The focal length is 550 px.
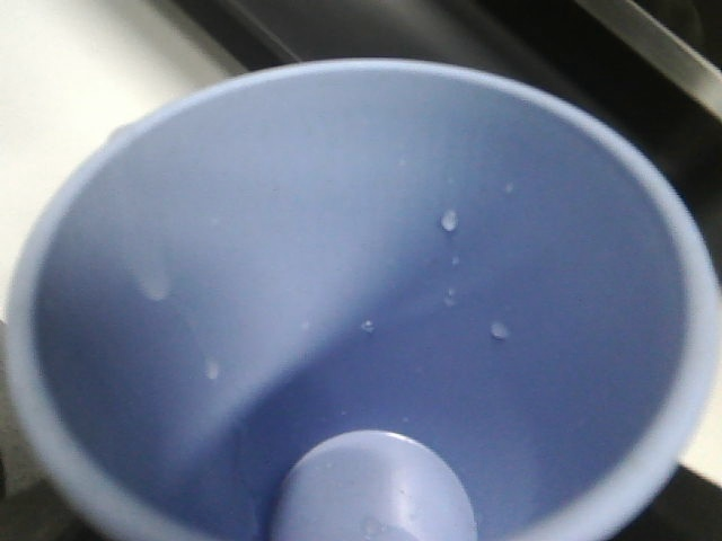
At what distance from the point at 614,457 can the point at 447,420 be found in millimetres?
56

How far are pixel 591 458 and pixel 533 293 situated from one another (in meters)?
0.03

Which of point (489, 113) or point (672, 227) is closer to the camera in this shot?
point (672, 227)

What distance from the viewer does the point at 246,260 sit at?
105 mm

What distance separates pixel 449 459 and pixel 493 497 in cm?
1.7

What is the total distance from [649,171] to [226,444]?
8.2 centimetres

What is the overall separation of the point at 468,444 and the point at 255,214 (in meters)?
0.07

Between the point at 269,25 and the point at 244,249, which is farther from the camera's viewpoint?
the point at 269,25

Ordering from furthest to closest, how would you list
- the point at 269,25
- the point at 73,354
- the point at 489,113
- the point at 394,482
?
1. the point at 269,25
2. the point at 394,482
3. the point at 489,113
4. the point at 73,354

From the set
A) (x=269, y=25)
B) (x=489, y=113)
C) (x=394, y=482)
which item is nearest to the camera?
(x=489, y=113)

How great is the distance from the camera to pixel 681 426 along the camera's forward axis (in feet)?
0.19

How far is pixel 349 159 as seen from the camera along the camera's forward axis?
0.418 ft

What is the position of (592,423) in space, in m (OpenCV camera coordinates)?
(0.032, 0.023, 0.077)

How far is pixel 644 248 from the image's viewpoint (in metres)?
0.08

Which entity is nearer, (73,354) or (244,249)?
(73,354)

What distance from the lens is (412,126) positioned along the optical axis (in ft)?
0.40

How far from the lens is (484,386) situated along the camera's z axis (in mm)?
108

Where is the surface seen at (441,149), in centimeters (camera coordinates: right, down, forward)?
(1.6, -2.3, 11.6)

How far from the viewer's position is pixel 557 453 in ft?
0.28

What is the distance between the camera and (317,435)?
129 millimetres

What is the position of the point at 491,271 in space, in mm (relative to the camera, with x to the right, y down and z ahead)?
(23, 2, 99)

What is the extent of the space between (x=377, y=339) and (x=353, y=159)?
0.04m

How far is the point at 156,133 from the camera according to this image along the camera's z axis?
0.304 ft
